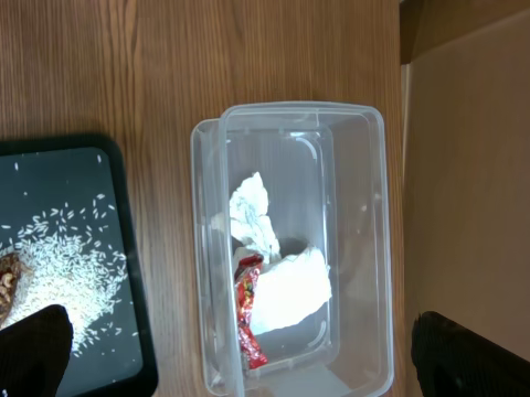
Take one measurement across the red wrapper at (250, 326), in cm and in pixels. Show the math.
True span ≈ 12.7 cm
Endpoints: (249, 257), (252, 369)
Apparent span = √((252 - 249)² + (369 - 257)²) = 112 px
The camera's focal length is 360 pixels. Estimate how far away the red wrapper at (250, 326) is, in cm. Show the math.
Distance = focal length × true span / apparent span = 360 × 12.7 / 112 = 40.8 cm
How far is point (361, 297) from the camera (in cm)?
43.8
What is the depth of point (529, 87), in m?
0.416
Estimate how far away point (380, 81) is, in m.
0.520
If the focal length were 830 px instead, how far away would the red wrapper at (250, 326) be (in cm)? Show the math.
Distance = focal length × true span / apparent span = 830 × 12.7 / 112 = 94.1 cm
